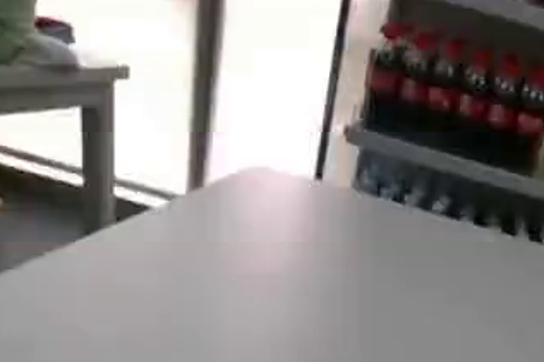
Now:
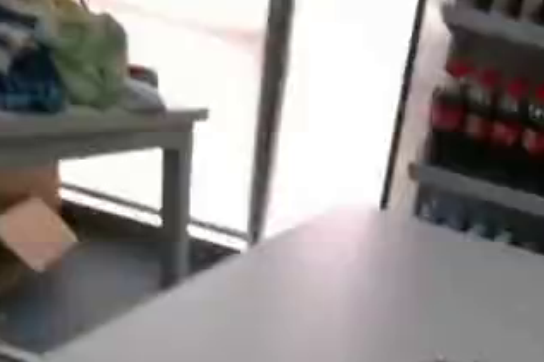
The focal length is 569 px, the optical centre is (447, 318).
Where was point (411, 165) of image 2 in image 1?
[347, 129]
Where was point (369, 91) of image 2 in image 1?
[309, 51]
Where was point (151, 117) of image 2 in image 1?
[64, 74]
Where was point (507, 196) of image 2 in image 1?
[443, 161]
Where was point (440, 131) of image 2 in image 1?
[376, 94]
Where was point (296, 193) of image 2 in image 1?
[235, 155]
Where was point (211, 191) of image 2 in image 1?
[146, 153]
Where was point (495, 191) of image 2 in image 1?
[431, 156]
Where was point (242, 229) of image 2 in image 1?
[180, 190]
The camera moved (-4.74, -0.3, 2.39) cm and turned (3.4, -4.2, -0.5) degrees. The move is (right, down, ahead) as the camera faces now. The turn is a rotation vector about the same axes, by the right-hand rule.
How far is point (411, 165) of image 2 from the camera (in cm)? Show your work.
Match in image 1: (347, 129)
Lens distortion: small
With the camera's turn undone = (347, 129) rotated by (-3.4, 4.2, 0.5) degrees = (392, 167)
Parallax in x = 392 - 411 = -19 px
Pixels from centre = 392 - 447 = -55 px
Depth = (focal length * move right - pixels from centre * move ahead) / parallax = (569 * (-4.74) - (-55) * 2.39) / (-19) = (-2697.06 - (-131.45)) / (-19) = -2565.61 / (-19) = 135.0 cm
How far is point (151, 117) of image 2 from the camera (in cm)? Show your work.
Match in image 1: (64, 74)
Lens distortion: too large to triangulate
Estimated depth ~ 90.4 cm
